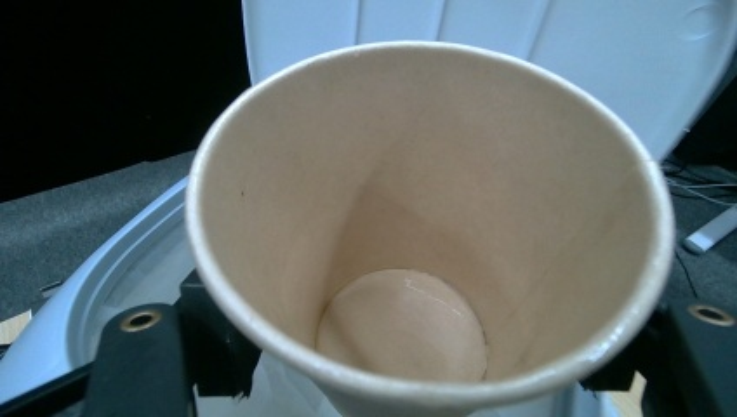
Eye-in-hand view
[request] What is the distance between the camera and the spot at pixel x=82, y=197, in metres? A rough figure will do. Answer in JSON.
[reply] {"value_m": 1.22}
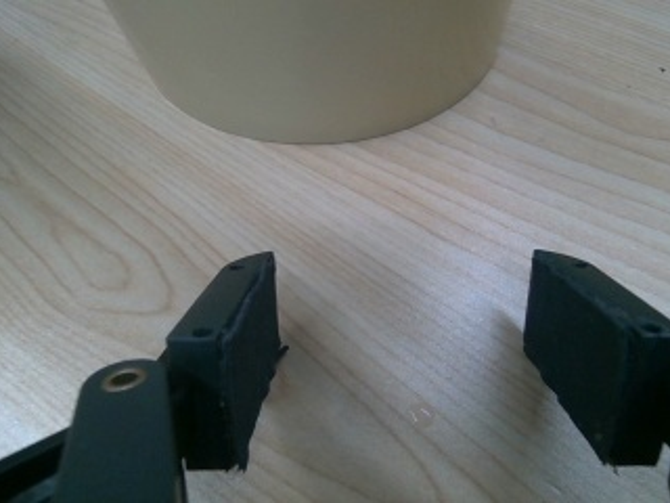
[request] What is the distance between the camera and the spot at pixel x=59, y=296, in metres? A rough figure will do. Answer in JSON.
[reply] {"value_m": 0.12}
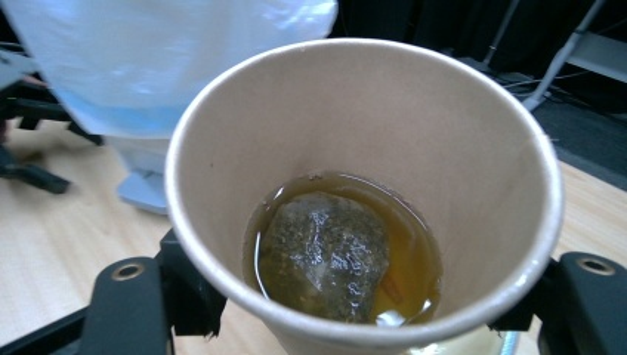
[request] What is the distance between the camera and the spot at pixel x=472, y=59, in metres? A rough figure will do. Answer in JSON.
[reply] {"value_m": 2.10}
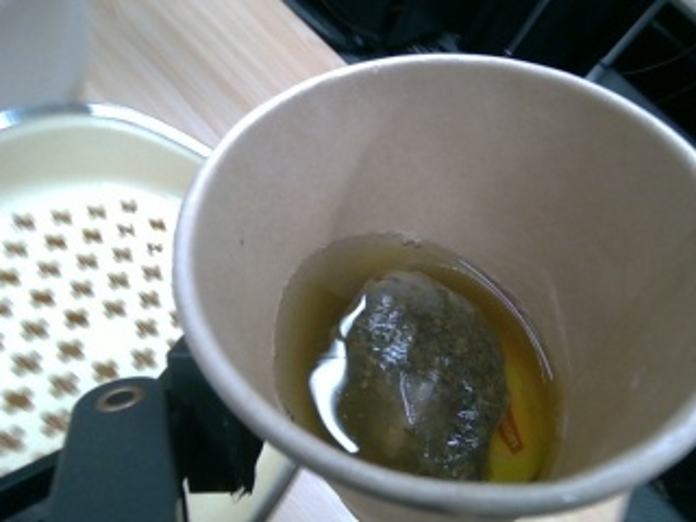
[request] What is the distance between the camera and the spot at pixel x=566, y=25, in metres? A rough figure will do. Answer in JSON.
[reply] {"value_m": 1.83}
